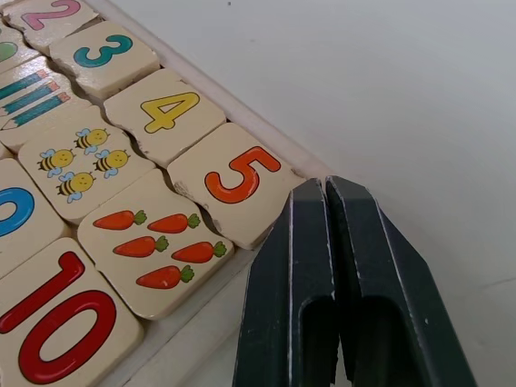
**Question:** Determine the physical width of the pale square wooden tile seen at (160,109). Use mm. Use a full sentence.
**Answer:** From the image, the width of the pale square wooden tile seen at (160,109) is estimated at 26 mm.

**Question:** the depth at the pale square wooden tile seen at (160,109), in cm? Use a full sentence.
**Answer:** The pale square wooden tile seen at (160,109) lies at roughly 11.6 cm from the camera.

